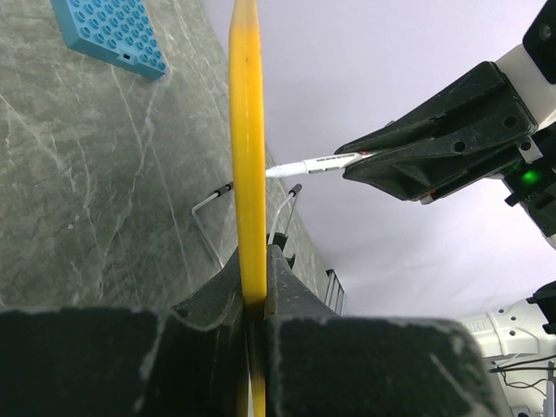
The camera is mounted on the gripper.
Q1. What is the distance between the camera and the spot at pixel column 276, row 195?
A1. 0.690 meters.

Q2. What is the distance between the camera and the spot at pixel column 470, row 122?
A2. 0.246 meters.

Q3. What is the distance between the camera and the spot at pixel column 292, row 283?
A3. 0.095 meters.

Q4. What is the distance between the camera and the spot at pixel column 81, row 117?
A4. 0.308 meters.

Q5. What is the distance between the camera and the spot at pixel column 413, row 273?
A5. 0.813 meters.

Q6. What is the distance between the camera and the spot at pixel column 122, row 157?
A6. 0.338 meters.

